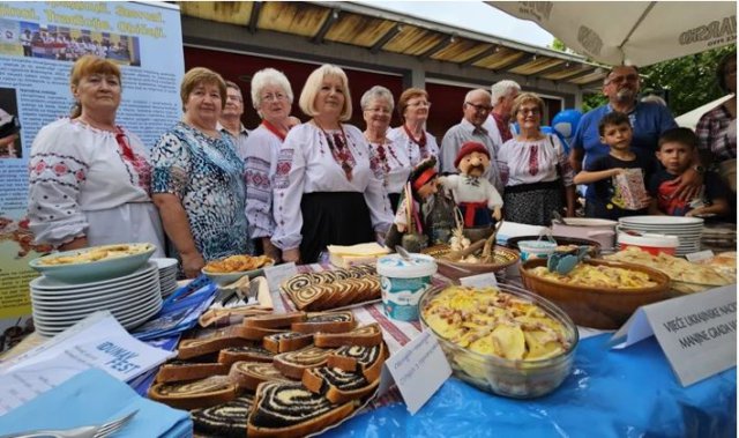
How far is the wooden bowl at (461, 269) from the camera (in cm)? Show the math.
Edge pixels: (427, 254), (517, 253)
True size ≈ 26.5 cm
Size in pixels = √((517 - 427)² + (254 - 253)²) = 90 px
Focal length ≈ 370 px
Depth = focal length × true size / size in pixels = 370 × 26.5 / 90 = 108.9 cm
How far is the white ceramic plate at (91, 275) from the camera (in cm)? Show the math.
Edge pixels: (41, 275), (158, 272)
True size ≈ 28.6 cm
Size in pixels = √((158 - 41)² + (275 - 272)²) = 117 px
Depth = focal length × true size / size in pixels = 370 × 28.6 / 117 = 90.4 cm
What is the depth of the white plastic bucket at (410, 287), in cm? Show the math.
Edge pixels: (408, 253), (408, 322)
True size ≈ 17.6 cm
Size in pixels = 322 - 253 = 69 px
Depth = focal length × true size / size in pixels = 370 × 17.6 / 69 = 94.4 cm
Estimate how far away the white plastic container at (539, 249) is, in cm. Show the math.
Edge pixels: (519, 251), (557, 245)
True size ≈ 12.4 cm
Size in pixels = √((557 - 519)² + (251 - 245)²) = 38 px
Depth = focal length × true size / size in pixels = 370 × 12.4 / 38 = 120.7 cm
